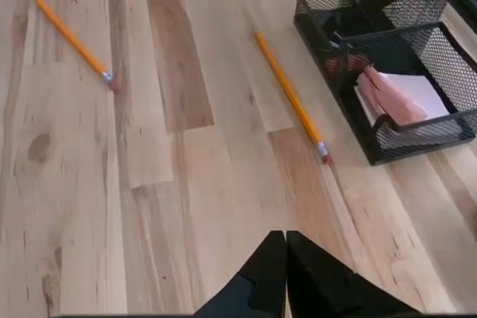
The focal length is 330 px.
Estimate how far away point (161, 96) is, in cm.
31.7
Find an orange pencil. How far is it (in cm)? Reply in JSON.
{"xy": [62, 27], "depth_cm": 35.8}
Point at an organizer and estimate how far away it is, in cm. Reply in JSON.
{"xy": [416, 50], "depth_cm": 32.8}
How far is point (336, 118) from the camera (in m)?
0.311
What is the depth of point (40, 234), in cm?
24.7
